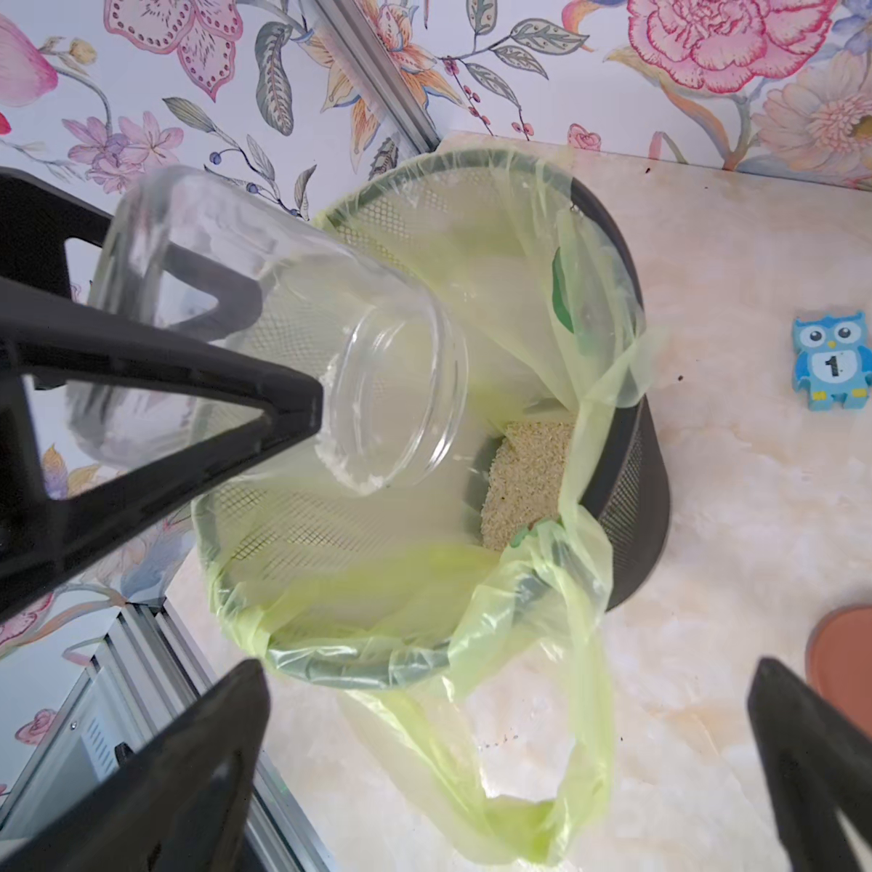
Tell me the gap between the fingertips and the moldy rice at [524, 483].

Approximately 33.1 centimetres.

how far the blue owl block at [835, 362] from gripper fingers

Approximately 38.2 centimetres.

